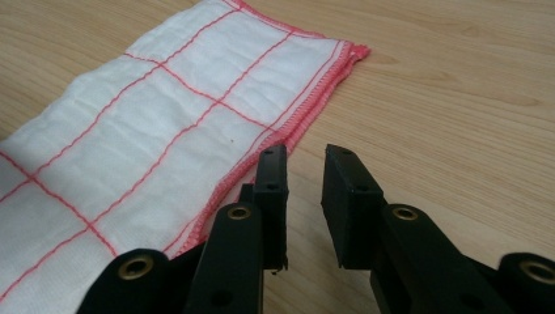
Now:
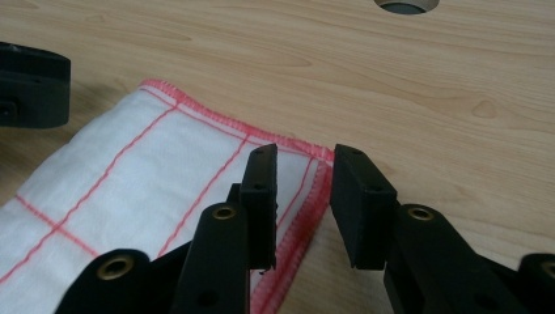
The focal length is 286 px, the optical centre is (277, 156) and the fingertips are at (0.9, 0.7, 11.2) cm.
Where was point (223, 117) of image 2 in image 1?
[273, 20]
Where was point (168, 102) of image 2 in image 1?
[233, 6]
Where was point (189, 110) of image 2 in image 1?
[249, 13]
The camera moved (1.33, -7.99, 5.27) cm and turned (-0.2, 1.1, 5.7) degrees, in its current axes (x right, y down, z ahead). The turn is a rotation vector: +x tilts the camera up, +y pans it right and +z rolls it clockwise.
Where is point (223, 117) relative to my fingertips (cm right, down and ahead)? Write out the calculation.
Same point in image 1: (273, 20)
Lens distortion: small
Corrected for the turn = (273, 20) rotated by (0.2, -1.1, -5.7) degrees = (254, 20)
Disparity in y = 20 - 117 = -97 px
Pixels from centre = 20 - 156 = -136 px
Depth = (focal length * move down - pixels from centre * move ahead) / disparity = (286 * (-7.99) - (-136) * 5.27) / (-97) = (-2285.14 - (-716.72)) / (-97) = -1568.42 / (-97) = 16.2 cm
Right of the camera = (x - centre x) * depth / focal length = (223 - 277) * 16.2 / 286 = -3.1 cm
Down from the camera = (y - centre y) * depth / focal length = (117 - 156) * 16.2 / 286 = -2.2 cm
Offset = (right, down, depth) - fingertips = (-3.1, -2.2, 16.2) - (0.9, 0.7, 11.2) = (-4.0, -2.9, 5.0) cm
Would the fingertips close on that exact spot? no
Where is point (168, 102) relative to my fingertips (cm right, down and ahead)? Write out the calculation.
Same point in image 1: (233, 6)
Lens distortion: small
Corrected for the turn = (233, 6) rotated by (0.2, -1.1, -5.7) degrees = (212, 10)
Disparity in y = 10 - 102 = -92 px
Pixels from centre = 10 - 156 = -146 px
Depth = (focal length * move down - pixels from centre * move ahead) / disparity = (286 * (-7.99) - (-146) * 5.27) / (-92) = (-2285.14 - (-769.42)) / (-92) = -1515.72 / (-92) = 16.5 cm
Right of the camera = (x - centre x) * depth / focal length = (168 - 277) * 16.5 / 286 = -6.3 cm
Down from the camera = (y - centre y) * depth / focal length = (102 - 156) * 16.5 / 286 = -3.1 cm
Offset = (right, down, depth) - fingertips = (-6.3, -3.1, 16.5) - (0.9, 0.7, 11.2) = (-7.2, -3.8, 5.3) cm
Would the fingertips close on that exact spot? no
